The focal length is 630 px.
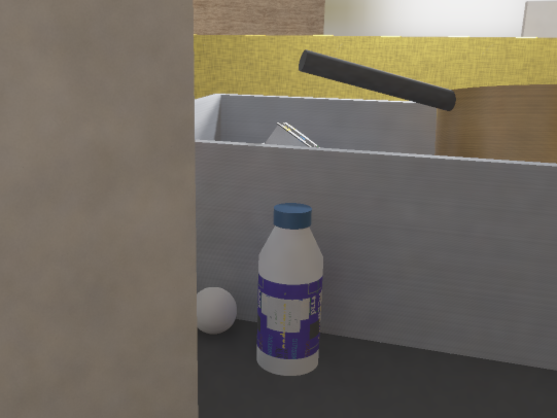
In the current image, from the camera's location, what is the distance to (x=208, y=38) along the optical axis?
140.3 cm

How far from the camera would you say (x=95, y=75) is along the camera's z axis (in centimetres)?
30.4

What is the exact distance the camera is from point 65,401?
0.332 meters

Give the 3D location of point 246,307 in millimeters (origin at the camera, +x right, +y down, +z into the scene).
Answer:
(-31, 94, 603)

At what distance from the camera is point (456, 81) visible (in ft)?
4.438

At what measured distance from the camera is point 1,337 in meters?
0.299

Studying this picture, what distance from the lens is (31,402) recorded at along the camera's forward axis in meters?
0.318

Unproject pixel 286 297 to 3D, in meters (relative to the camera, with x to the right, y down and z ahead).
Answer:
(0.006, 0.069, 0.496)

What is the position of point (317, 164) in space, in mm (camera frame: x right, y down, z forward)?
(33, -38, 548)

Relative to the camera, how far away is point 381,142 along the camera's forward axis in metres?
0.919

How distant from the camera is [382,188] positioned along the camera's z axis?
539 millimetres

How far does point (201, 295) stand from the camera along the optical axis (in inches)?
22.29

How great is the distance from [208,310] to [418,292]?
0.599ft
